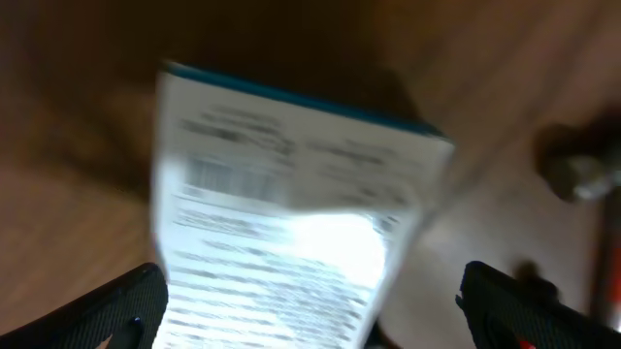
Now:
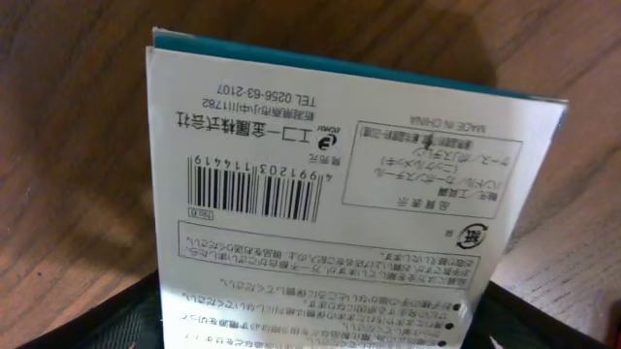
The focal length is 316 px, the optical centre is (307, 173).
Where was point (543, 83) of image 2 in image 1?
[453, 113]
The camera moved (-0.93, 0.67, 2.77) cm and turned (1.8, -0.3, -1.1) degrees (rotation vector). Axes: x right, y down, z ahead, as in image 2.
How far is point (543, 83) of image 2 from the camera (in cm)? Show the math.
Match in image 1: (453, 113)
Lens distortion: small
Without the rotation = (453, 113) rotated by (-1.8, 0.3, 1.1) degrees = (455, 126)
Shift in x = 455 - 543 = -88 px
Pixels from centre = 455 - 307 = 148 px
Depth = (focal length * move right - pixels from centre * move ahead) / shift = (316 * (-0.93) - 148 * 2.77) / (-88) = (-293.88 - 409.96) / (-88) = -703.84 / (-88) = 8.0 cm
